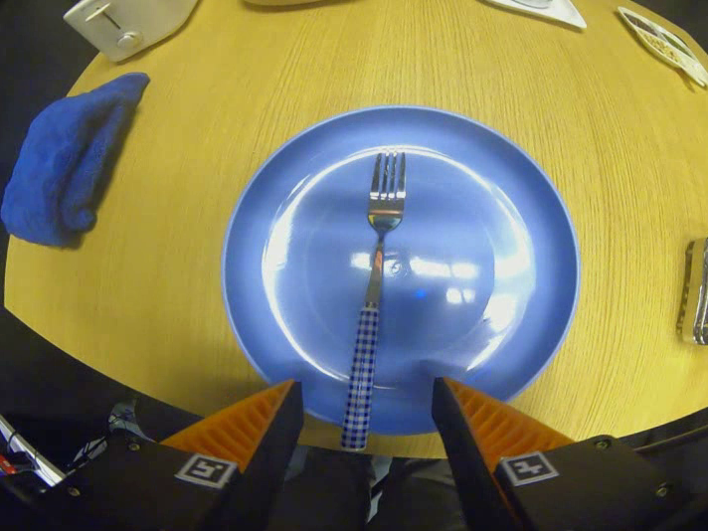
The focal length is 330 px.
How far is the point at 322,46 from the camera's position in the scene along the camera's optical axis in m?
0.231

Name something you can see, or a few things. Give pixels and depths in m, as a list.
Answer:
- blue plate (524, 187): 0.176 m
- fork (373, 297): 0.183 m

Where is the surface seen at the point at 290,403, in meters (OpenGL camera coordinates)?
(-0.029, -0.071, -0.133)

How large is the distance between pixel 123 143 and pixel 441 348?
36.1 centimetres

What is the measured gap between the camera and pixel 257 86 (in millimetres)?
233

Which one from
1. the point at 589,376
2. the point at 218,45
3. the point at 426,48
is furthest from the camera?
the point at 218,45

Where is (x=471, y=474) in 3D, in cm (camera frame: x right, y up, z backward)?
(3.6, -7.7, -7.8)

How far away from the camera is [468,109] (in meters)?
0.205

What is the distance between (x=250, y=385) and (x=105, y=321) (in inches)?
6.44

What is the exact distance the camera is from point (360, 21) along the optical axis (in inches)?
9.09

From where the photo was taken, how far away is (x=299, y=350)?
0.620 ft

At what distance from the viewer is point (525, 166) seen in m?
0.169

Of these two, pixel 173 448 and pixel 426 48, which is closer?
pixel 173 448

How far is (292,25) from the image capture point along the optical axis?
0.243m

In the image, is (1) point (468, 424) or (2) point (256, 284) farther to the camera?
(2) point (256, 284)

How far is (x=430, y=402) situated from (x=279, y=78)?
302 mm

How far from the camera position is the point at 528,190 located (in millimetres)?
174

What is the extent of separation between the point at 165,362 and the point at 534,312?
0.262 metres
